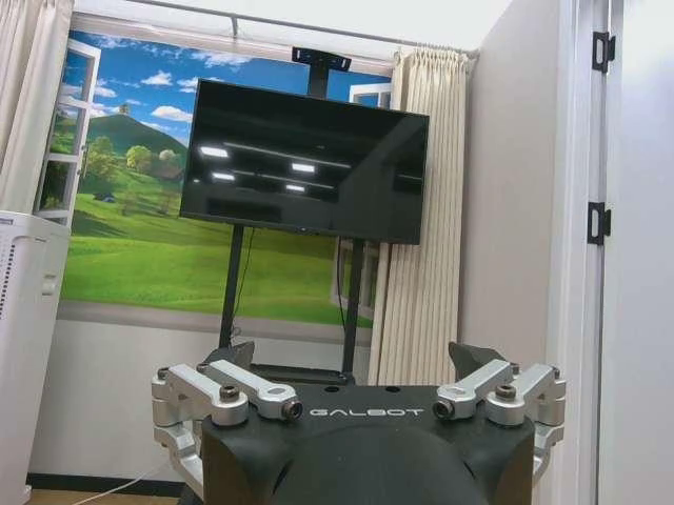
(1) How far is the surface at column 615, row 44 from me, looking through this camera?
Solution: Around 1.33 metres.
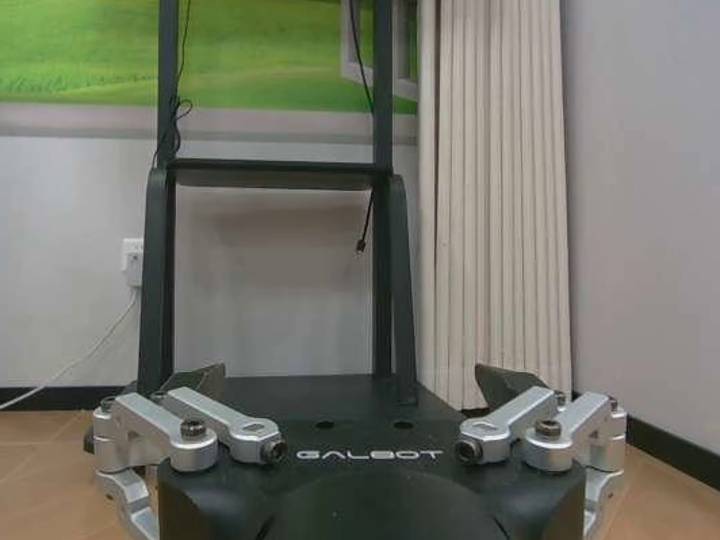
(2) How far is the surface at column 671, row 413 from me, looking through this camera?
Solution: Around 1.10 metres.
